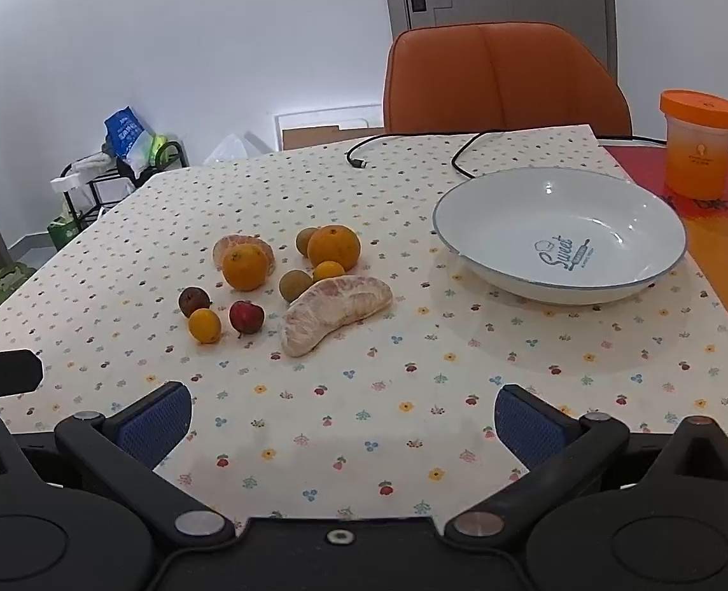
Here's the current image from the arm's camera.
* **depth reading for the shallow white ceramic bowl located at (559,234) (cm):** 39.2
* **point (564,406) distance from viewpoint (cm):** 24.7
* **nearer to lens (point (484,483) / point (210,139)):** point (484,483)
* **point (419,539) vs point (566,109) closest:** point (419,539)
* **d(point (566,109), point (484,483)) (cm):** 77.4
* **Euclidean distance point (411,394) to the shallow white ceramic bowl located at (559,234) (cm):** 21.7
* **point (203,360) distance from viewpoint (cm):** 32.2
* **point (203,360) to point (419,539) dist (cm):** 29.2
